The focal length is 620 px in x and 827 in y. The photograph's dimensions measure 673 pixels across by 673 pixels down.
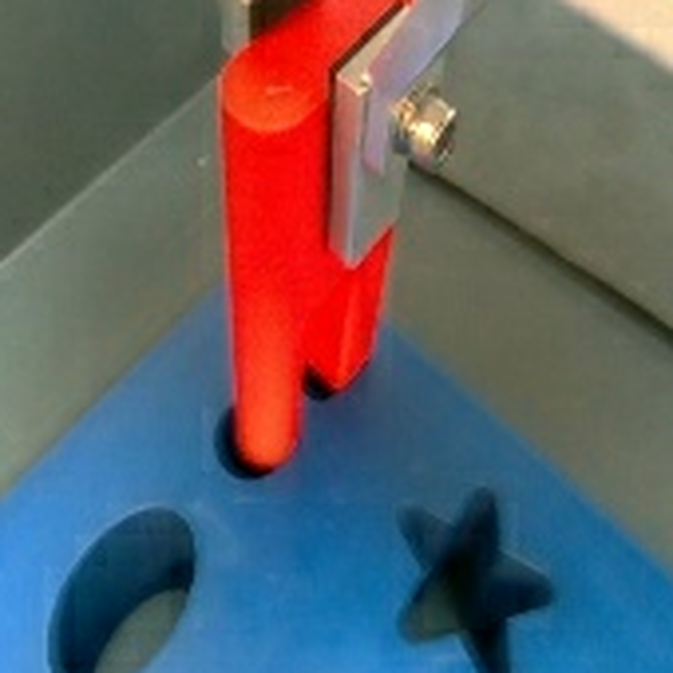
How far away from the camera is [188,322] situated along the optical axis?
8.56 inches

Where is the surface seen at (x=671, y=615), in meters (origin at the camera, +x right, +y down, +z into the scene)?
(0.095, 0.060, 0.185)

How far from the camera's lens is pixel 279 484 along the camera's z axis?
0.628 ft

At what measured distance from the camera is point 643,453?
0.269m

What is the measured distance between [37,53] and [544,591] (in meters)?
0.267

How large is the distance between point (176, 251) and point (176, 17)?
0.105m

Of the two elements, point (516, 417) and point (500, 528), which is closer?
point (500, 528)

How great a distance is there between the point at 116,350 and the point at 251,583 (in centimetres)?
12.7

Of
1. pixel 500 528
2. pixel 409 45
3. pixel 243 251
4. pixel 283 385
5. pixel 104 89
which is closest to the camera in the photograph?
pixel 409 45

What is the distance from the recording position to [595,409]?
277 mm

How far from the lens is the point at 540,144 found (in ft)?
1.016

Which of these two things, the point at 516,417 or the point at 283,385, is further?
the point at 516,417

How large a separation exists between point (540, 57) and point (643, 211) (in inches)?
2.87

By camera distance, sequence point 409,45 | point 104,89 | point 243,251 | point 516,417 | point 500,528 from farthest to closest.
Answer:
point 104,89 → point 516,417 → point 500,528 → point 243,251 → point 409,45

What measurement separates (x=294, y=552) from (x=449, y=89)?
21.5 cm

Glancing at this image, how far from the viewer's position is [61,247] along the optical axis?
293 millimetres

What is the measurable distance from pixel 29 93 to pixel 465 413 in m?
0.223

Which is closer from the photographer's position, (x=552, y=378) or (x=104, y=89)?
(x=552, y=378)

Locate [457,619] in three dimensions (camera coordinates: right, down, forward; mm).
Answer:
(41, 73, 218)

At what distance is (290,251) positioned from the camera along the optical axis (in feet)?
0.439

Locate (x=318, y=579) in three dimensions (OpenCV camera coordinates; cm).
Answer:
(-0.5, 5.2, 17.9)

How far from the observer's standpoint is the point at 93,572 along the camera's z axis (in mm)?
181

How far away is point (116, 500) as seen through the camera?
183mm
